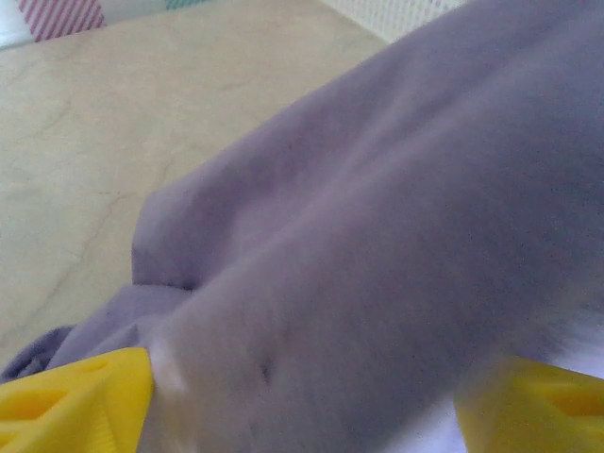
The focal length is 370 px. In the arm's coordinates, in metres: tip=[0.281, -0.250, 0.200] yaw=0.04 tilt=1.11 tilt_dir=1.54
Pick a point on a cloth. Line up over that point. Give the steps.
Cloth: pixel (389, 238)
Spot straight below the gripper: (299, 367)
Error right in the picture ~ 0.016 m
Error up in the picture ~ 0.019 m
Picture right, in the arm's axes = (cos(yaw), sin(yaw)) = (cos(0.04), sin(0.04)) = (0.999, 0.040)
Picture up, in the arm's axes = (-sin(yaw), cos(yaw)) = (-0.040, 0.999)
Move = error right * picture right + error up * picture up = 0.016 * (0.999, 0.040) + 0.019 * (-0.040, 0.999) = (0.015, 0.020) m
Goal = tip + move = (0.281, -0.250) + (0.015, 0.020) = (0.296, -0.230) m
Distance to move = sqrt(0.015**2 + 0.020**2) = 0.025 m
Already lined up (within 0.02 m)? 0.025 >= 0.02, so no
